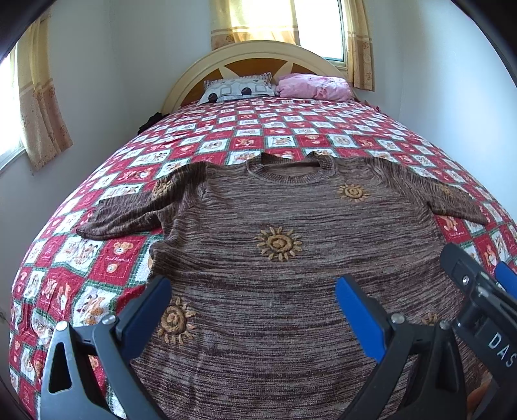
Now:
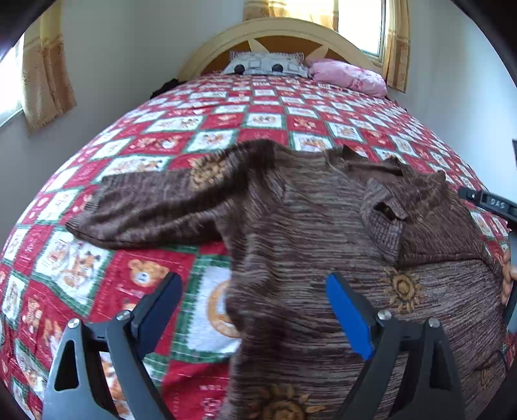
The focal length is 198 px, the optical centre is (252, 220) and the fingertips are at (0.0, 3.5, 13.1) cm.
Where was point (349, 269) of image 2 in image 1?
[229, 232]
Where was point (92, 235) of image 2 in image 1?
[93, 233]
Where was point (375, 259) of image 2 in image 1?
[254, 225]
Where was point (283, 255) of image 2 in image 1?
[191, 228]
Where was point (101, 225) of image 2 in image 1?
[98, 227]
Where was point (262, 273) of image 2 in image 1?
[174, 236]
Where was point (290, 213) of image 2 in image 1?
[204, 206]
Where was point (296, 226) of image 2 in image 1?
[205, 213]
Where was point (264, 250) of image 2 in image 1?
[180, 226]
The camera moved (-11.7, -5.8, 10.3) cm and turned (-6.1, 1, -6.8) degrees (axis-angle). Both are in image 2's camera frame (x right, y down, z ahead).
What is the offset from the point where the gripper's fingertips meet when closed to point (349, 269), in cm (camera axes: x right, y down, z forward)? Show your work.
Same point in image 1: (229, 232)
Lens distortion: too large to triangulate
Estimated depth ≈ 15.5 cm
Right of the camera ≈ 8.5 cm
Down from the camera ≈ 4.3 cm
From the fingertips = (right, down, depth) - fingertips = (8.5, 4.3, 15.5) - (0.0, 3.5, 13.1) = (8.5, 0.8, 2.4) cm
Is that point where the fingertips would close? no
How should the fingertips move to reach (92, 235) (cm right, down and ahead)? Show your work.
Same point in image 1: (93, 233)
Lens distortion: too large to triangulate
Estimated depth ≈ 17.4 cm
Right of the camera ≈ -18.6 cm
Down from the camera ≈ 1.7 cm
From the fingertips = (right, down, depth) - fingertips = (-18.6, 1.7, 17.4) - (0.0, 3.5, 13.1) = (-18.6, -1.8, 4.3) cm
Is that point where the fingertips would close? no
